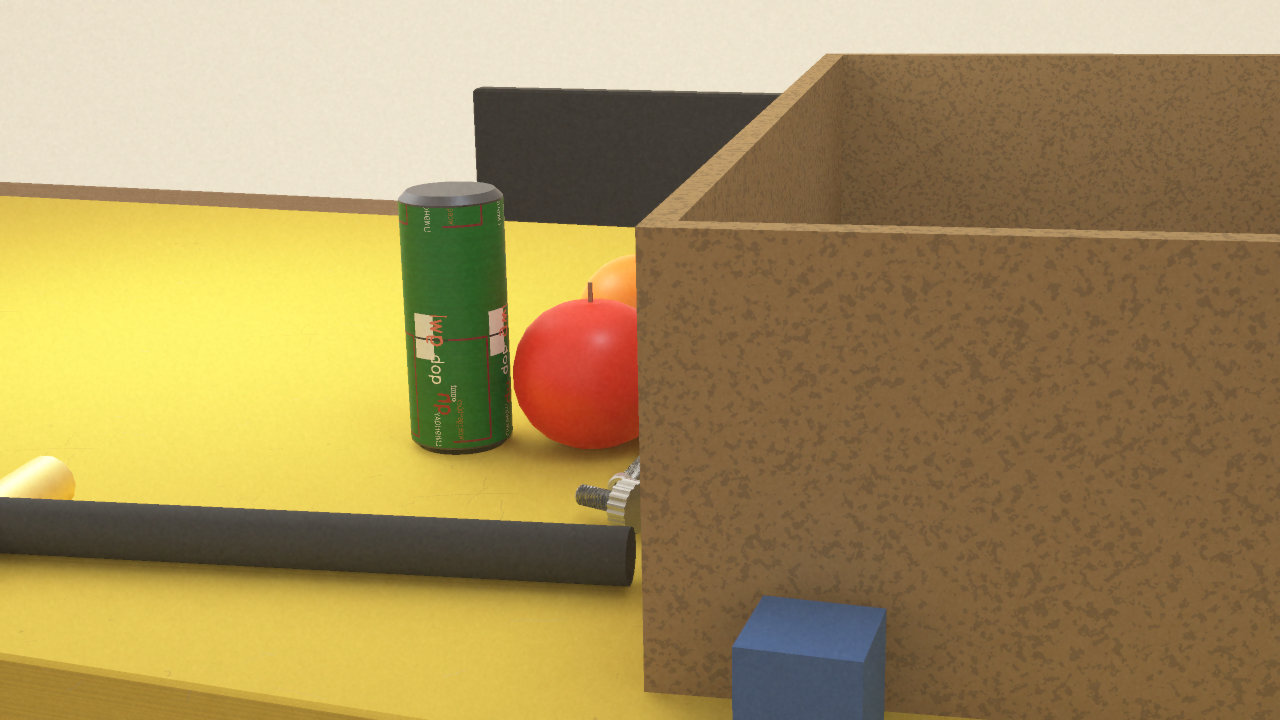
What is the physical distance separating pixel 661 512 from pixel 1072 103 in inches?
24.07

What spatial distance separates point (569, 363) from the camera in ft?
2.74

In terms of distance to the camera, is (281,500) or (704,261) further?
(281,500)

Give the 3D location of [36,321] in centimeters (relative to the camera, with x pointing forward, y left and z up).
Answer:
(116.2, 41.3, 2.6)

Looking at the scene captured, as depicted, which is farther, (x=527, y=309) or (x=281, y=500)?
(x=527, y=309)

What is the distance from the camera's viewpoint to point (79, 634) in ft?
2.19

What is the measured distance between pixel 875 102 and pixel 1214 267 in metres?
0.61

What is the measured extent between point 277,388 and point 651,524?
1.501 feet

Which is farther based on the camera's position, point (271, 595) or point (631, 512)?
point (631, 512)

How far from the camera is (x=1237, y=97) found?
1071 millimetres

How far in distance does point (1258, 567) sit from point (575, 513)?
0.33 metres

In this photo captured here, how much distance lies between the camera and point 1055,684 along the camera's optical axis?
57.7 cm

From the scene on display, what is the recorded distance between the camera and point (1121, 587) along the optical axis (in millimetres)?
563

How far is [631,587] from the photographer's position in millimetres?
702

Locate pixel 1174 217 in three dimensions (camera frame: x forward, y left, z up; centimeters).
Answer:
(109.8, -34.6, 9.2)

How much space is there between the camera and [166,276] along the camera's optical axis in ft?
4.24

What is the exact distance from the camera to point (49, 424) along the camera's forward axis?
934 millimetres

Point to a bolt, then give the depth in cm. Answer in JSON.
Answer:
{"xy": [615, 502], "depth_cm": 75.1}
